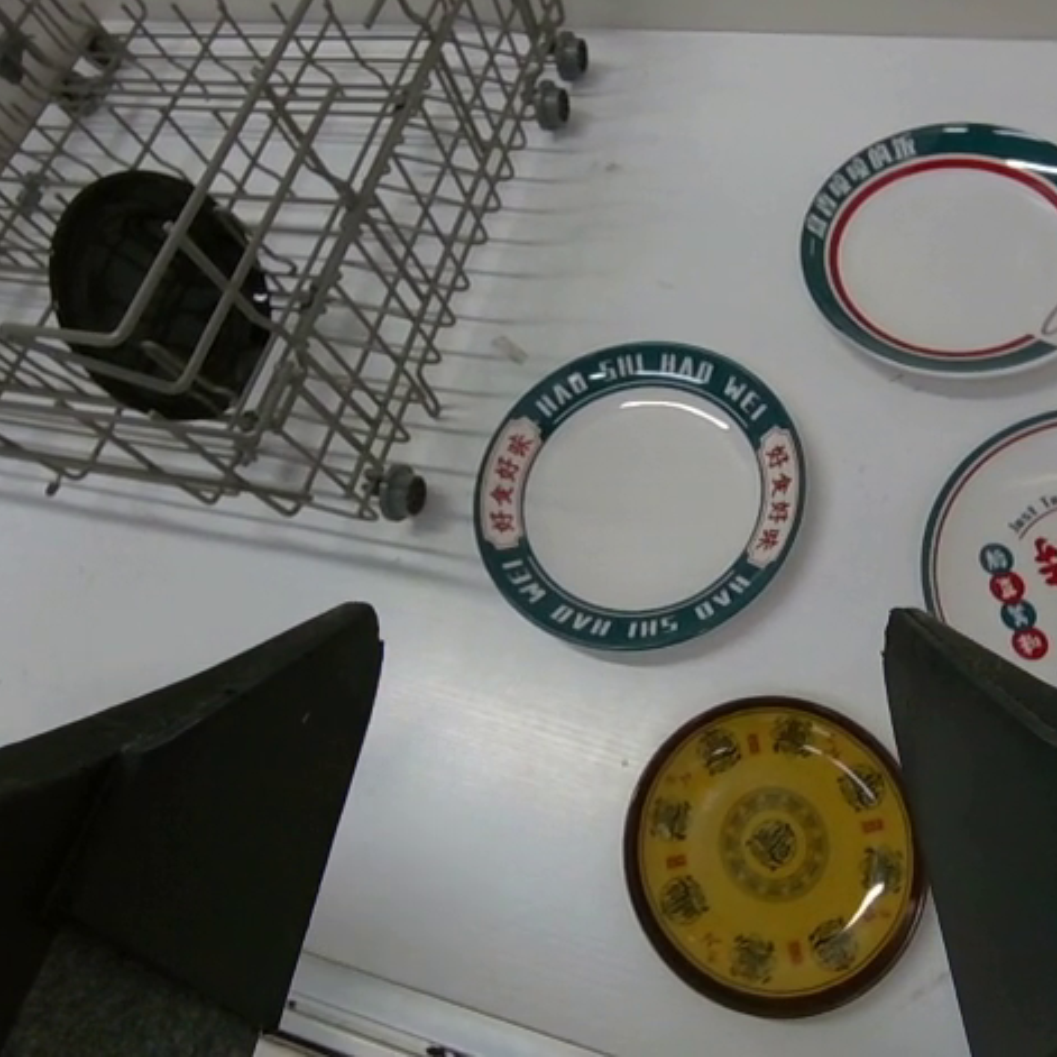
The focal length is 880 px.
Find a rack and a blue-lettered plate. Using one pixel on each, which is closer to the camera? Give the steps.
Rack: at (355, 146), depth ≈ 69.3 cm
Blue-lettered plate: at (645, 479), depth ≈ 53.8 cm
Depths: 53.8 < 69.3
Closer: blue-lettered plate
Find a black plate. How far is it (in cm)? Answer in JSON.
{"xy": [111, 236], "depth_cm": 50.2}
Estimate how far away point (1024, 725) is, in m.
0.091
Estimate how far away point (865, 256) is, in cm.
57.0
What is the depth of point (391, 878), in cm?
47.7
